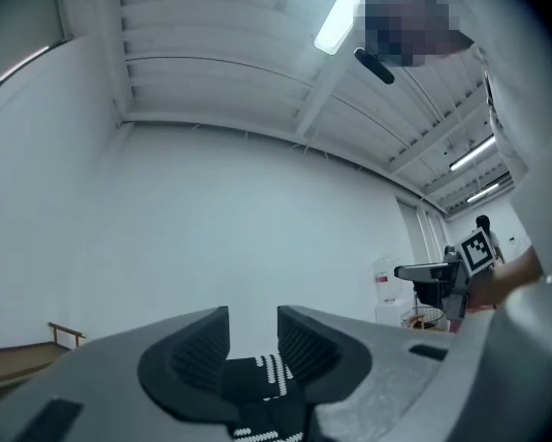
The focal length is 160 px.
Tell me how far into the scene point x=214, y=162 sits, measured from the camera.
1.179m

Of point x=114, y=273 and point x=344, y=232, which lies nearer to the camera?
point x=114, y=273

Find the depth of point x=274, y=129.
1.570m

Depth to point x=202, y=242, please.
0.849m

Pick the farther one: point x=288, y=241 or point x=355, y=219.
point x=355, y=219

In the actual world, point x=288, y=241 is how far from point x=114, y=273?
1.109m

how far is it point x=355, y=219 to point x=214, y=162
1.408m

